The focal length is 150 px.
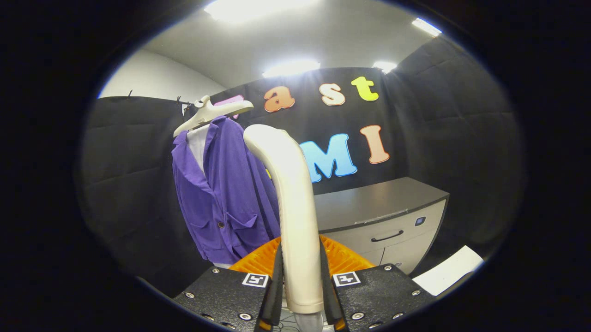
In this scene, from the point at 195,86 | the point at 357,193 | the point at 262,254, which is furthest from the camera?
the point at 195,86

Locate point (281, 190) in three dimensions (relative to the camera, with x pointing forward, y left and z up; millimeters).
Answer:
(119, 15, -17)

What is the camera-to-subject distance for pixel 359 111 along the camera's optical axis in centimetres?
94.2

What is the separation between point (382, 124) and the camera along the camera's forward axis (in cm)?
92.8

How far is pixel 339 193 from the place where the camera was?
66.7 centimetres

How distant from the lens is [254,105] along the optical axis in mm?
994

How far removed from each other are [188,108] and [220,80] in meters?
2.024

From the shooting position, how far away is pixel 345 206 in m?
0.509

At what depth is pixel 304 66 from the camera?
7.566 feet

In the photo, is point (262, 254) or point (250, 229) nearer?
point (262, 254)

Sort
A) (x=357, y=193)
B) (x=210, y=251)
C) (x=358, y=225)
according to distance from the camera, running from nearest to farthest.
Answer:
1. (x=358, y=225)
2. (x=210, y=251)
3. (x=357, y=193)

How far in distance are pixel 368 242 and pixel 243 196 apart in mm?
413

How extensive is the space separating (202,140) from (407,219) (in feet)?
2.364

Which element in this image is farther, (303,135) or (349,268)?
(303,135)

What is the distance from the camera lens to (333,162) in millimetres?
968

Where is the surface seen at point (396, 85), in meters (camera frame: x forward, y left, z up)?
(0.815, -0.764, 0.791)

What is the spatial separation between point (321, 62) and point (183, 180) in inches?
126.91

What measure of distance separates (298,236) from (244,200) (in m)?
0.360

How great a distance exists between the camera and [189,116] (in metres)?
1.022

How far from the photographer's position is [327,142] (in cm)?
97.0

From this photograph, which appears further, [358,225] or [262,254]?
[358,225]

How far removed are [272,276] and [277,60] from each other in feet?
10.565

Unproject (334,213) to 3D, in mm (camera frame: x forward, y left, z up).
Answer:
(468, -111, -157)
